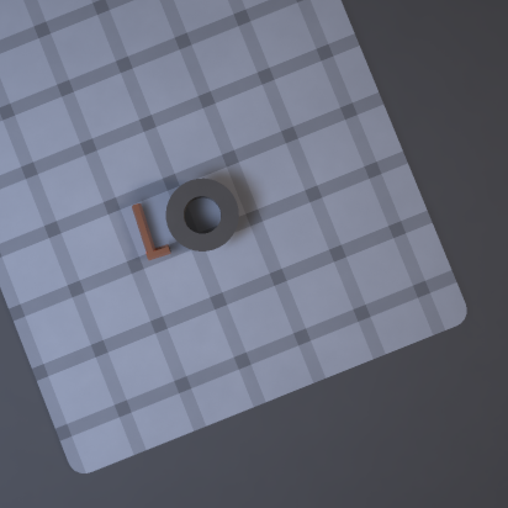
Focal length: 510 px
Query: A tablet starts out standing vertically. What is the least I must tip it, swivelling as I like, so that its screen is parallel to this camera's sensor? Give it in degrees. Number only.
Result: 85
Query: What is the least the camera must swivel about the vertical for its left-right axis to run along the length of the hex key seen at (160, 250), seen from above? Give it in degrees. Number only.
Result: 72
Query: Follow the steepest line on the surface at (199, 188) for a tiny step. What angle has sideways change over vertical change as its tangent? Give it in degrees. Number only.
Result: 90
